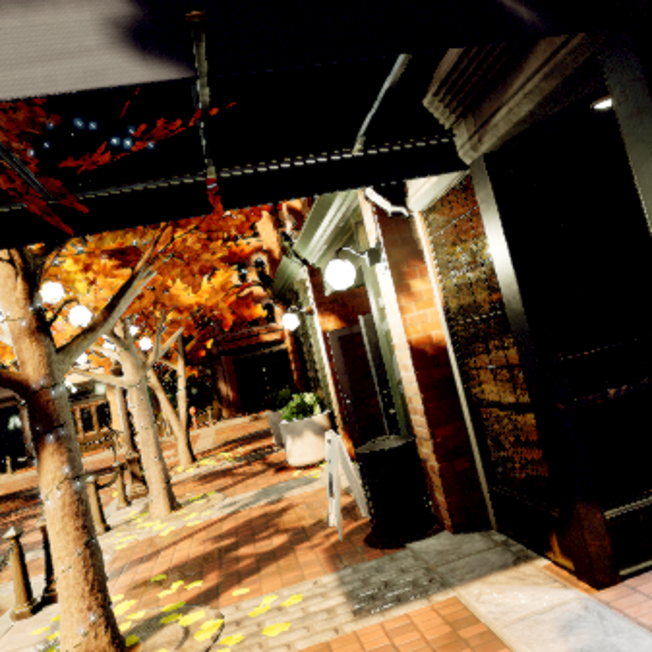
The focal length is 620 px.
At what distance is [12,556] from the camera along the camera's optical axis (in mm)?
6774

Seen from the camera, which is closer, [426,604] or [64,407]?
[426,604]

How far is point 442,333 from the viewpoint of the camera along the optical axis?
598 centimetres

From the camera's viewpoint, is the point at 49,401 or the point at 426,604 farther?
the point at 49,401

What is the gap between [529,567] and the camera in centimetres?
470

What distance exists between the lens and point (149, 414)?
1042 centimetres

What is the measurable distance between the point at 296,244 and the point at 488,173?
656 cm

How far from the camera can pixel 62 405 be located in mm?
5066

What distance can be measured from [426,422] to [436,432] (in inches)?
5.1

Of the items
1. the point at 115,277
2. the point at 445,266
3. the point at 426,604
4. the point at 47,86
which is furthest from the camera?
the point at 115,277

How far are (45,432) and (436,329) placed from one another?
3456mm

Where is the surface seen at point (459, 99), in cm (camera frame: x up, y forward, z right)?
(155, 404, 91)

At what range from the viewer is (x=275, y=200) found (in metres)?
4.21

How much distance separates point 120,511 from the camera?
1172cm

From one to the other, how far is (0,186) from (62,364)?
1699 millimetres

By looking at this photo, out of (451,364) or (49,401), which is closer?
(49,401)

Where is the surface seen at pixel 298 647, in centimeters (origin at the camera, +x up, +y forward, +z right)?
(-215, 442, -17)

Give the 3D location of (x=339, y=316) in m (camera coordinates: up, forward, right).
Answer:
(0.21, 10.93, 0.27)

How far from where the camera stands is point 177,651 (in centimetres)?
487

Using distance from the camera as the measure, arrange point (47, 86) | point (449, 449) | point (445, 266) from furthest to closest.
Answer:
point (449, 449) → point (445, 266) → point (47, 86)

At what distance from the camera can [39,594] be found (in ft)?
24.5

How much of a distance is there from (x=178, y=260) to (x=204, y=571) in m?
3.47

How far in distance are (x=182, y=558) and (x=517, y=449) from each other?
4433 mm
